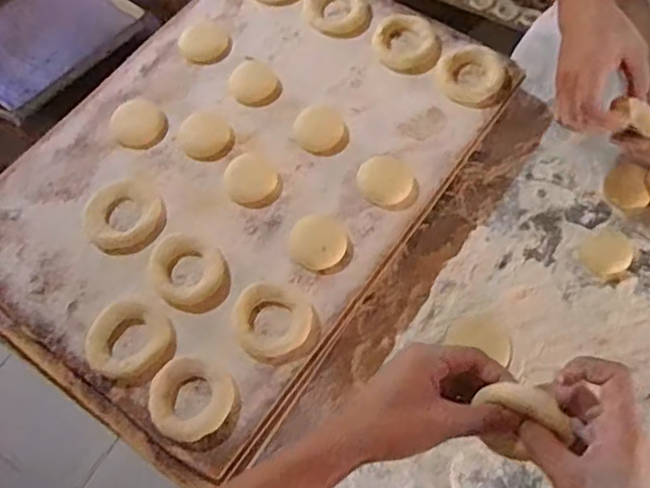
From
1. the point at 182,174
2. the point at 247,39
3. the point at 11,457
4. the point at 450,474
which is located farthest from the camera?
the point at 11,457

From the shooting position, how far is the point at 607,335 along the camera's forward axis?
2.068 ft

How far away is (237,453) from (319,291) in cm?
17.7

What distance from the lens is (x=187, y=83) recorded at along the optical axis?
0.729 m

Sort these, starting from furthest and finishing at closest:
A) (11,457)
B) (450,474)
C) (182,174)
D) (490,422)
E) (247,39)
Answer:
(11,457), (247,39), (182,174), (450,474), (490,422)

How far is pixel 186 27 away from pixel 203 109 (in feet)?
0.446

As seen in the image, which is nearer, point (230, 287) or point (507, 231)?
point (230, 287)

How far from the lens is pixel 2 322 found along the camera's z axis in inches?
24.74

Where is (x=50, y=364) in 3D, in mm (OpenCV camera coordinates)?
(-279, 123, 603)

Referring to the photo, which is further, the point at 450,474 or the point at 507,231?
the point at 507,231

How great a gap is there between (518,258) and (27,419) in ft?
4.726

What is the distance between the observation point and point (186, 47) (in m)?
0.750

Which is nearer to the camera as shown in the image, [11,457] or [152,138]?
[152,138]

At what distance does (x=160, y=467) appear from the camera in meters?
0.558

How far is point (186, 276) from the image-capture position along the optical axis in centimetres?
62.2

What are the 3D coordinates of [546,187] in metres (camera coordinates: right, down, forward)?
(0.268, -0.068, 0.718)

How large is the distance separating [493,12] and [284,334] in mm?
1541

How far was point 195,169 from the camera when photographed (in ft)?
2.230

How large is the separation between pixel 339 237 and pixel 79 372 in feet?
0.961

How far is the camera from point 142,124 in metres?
0.709

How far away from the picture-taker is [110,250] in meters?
0.642

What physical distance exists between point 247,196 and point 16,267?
25.8 cm

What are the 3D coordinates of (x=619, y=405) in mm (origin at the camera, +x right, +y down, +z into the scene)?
(194, 107, 391)
